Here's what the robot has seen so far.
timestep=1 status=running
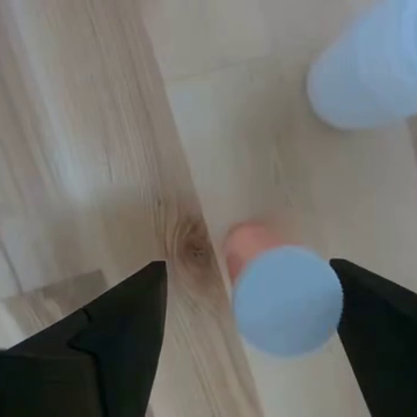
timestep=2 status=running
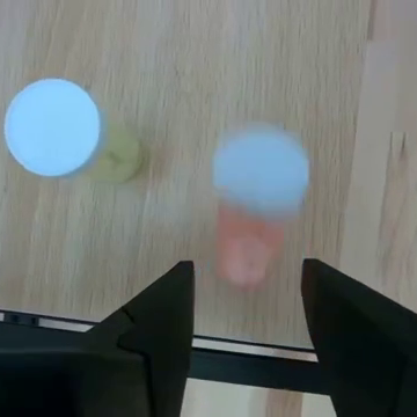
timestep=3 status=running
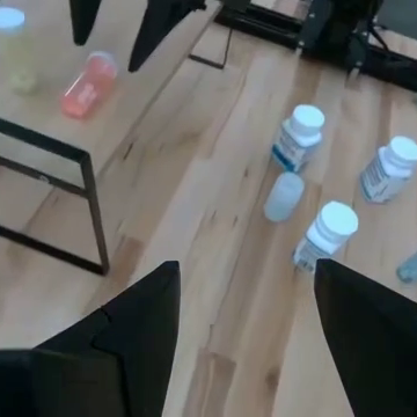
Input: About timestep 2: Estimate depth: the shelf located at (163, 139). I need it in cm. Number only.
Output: 16.0
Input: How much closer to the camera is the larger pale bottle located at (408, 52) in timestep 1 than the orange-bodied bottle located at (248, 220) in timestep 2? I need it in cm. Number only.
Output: 7.1
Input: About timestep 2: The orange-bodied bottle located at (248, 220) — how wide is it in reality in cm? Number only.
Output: 3.4
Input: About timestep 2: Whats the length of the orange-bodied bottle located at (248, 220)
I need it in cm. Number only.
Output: 6.6
